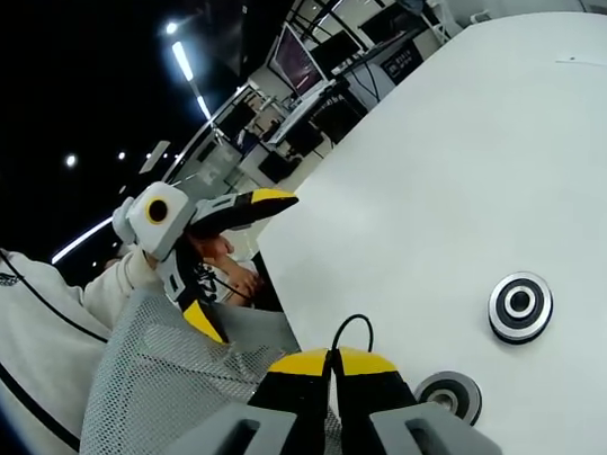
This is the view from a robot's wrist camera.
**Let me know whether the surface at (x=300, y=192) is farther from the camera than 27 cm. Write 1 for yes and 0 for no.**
1

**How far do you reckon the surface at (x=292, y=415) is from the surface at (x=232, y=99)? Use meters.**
6.206 m

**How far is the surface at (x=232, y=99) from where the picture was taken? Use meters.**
5.073 m

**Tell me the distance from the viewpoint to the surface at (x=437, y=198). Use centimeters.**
21.1 cm

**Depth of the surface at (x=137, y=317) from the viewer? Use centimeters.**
19.4 cm

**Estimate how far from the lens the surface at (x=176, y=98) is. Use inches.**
139.4 in

